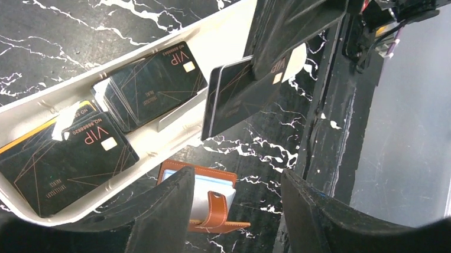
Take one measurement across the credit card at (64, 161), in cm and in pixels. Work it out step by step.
Actual size ≈ 5.3 cm
Opposite edges: (51, 140), (85, 194)
Apparent size = √((85 − 51)² + (194 − 140)²) = 64 px
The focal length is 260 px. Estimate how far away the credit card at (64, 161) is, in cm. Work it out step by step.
Distance = focal length × actual size / apparent size = 260 × 5.3 / 64 = 21.5 cm
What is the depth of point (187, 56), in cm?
27.2
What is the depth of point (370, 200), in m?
0.518
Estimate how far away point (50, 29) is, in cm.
26.2
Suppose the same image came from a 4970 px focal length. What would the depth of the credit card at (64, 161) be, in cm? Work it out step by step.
Distance = focal length × actual size / apparent size = 4970 × 5.3 / 64 = 411.6 cm
